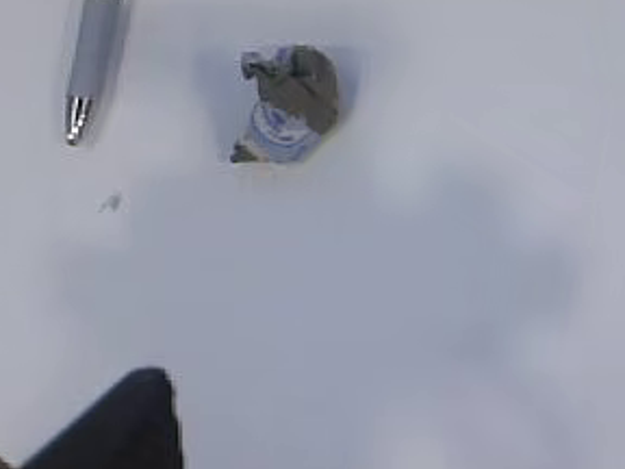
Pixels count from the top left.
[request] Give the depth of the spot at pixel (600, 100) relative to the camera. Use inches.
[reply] That's 14.3 inches.
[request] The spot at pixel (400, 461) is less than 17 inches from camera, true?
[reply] yep
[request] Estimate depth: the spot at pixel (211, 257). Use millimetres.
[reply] Roughly 372 millimetres from the viewpoint.
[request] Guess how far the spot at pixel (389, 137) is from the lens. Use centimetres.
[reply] That's 37.1 centimetres.
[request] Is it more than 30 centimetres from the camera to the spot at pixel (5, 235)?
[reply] yep
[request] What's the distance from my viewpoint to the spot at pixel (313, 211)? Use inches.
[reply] Estimated at 14.6 inches.
